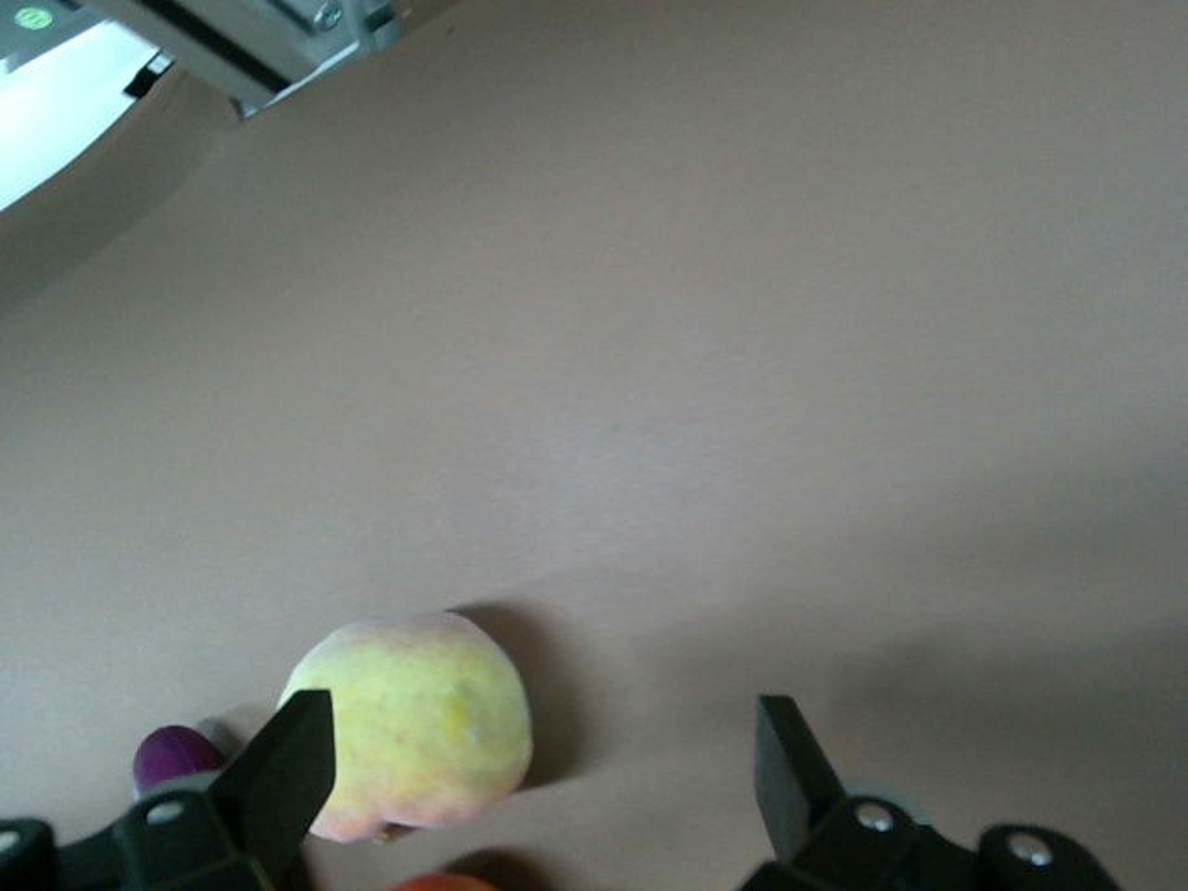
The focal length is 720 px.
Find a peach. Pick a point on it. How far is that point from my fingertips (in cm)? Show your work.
Where the fingertips would meet: pixel (551, 710), depth ≈ 16.4 cm
Peach: pixel (431, 704), depth ≈ 21.7 cm
Forward = object depth − fingertip depth = 21.7 − 16.4 = 5.3 cm
Right of the fingertips ≈ -4.0 cm
Down from the fingertips ≈ 1.8 cm
Distance = √(forward² + right² + down²) = √(5.3² + (-4.0)² + 1.8²) = 6.9 cm
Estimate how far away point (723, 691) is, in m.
0.242
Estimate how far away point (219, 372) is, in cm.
32.6
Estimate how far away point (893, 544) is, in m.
0.226
